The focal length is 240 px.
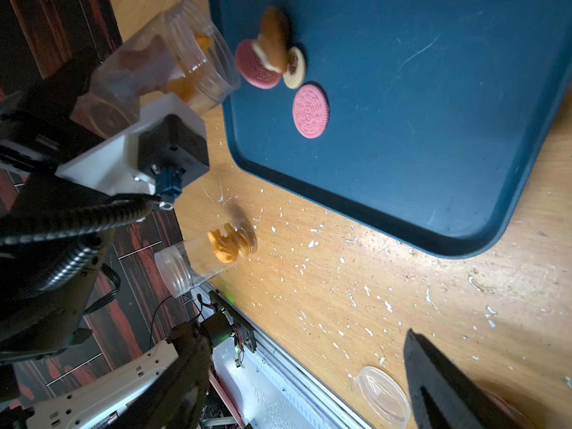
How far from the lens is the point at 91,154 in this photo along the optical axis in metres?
0.16

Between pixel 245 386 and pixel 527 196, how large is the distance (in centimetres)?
80.7

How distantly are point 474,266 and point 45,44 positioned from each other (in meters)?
0.84

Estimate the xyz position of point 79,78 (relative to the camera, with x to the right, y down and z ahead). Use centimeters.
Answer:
(-14.5, -9.0, 18.1)

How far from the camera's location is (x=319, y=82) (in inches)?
7.97

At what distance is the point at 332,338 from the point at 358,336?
52 mm

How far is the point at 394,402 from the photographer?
0.26m

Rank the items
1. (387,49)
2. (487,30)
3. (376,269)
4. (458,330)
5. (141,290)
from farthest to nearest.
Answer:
(141,290), (376,269), (458,330), (387,49), (487,30)

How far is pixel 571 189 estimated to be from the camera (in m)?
0.11

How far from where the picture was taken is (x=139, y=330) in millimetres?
785

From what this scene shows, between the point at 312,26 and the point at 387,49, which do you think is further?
the point at 312,26

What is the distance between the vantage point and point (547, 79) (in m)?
0.11

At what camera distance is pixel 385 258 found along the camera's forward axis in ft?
0.70

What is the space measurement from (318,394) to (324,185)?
13.41 inches

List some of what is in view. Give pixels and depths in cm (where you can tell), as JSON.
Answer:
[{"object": "dark blue plastic tray", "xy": [439, 111], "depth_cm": 14.3}, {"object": "wooden desk", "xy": [402, 297], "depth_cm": 21.2}, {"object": "clear plastic jar", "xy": [195, 63]}]

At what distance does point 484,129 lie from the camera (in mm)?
129

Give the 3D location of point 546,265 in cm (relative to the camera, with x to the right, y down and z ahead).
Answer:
(15.2, 2.8, 12.8)

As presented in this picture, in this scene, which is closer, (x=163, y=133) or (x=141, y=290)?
(x=163, y=133)
